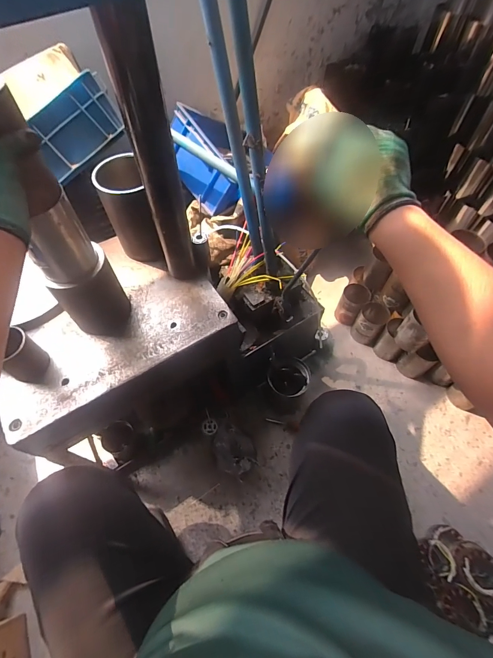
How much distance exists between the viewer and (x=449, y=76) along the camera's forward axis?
1.053 metres

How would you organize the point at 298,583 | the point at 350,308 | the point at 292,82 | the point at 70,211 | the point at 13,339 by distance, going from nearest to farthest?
the point at 298,583 → the point at 70,211 → the point at 13,339 → the point at 350,308 → the point at 292,82

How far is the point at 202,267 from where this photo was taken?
28.50 inches

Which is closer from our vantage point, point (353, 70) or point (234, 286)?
point (234, 286)

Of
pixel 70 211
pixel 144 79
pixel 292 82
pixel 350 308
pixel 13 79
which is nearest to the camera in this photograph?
pixel 144 79

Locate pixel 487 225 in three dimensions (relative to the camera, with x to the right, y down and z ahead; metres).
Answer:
(0.971, -0.417, 1.302)

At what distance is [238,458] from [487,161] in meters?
1.401

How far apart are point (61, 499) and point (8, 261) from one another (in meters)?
0.334

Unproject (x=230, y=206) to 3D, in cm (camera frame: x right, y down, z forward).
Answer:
(-4.5, -33.9, 88.2)

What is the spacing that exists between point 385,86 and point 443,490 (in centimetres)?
137.9

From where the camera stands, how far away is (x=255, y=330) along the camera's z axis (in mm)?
830

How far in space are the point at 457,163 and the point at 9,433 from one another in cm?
171.1

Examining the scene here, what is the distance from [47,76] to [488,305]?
0.883 meters

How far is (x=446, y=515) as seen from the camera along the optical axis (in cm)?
84.9

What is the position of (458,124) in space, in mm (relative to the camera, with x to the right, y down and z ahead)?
(814, -785, 1234)

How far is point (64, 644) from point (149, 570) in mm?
122

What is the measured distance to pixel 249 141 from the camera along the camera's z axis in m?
0.531

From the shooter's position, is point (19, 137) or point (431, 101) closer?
point (19, 137)

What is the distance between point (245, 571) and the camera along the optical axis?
36.5 centimetres

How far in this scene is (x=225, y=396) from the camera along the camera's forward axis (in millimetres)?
975

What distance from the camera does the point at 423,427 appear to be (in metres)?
0.977

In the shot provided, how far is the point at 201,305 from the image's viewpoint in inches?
26.77

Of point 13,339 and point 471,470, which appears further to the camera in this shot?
point 471,470
